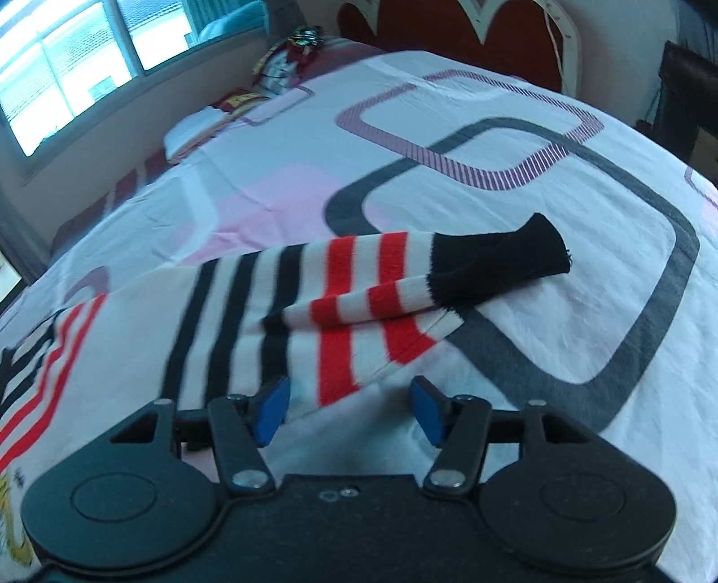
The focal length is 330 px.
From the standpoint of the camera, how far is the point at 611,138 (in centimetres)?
24.6

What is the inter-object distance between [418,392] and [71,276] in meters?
0.445

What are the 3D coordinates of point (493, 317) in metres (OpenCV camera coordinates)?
(0.076, 0.007, 0.169)

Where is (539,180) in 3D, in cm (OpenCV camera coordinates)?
(15.1, -10.1, 22.6)

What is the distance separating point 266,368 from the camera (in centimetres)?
17.6

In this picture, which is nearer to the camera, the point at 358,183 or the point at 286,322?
the point at 286,322

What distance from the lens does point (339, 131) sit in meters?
0.339

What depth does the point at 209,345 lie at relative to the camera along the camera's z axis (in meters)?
0.197

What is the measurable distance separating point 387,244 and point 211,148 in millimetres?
361

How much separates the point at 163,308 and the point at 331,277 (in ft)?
0.455

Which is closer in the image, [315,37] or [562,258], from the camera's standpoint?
[562,258]

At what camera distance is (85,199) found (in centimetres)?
132.7

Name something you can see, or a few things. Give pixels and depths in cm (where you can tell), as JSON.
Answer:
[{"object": "bed", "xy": [493, 148], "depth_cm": 26.4}, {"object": "sleeve", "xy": [359, 287]}]

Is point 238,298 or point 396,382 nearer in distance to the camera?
point 396,382

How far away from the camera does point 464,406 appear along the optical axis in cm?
8.7

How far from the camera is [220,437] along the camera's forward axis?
0.070 metres

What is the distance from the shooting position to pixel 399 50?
1.236m

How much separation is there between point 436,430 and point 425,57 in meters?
0.579
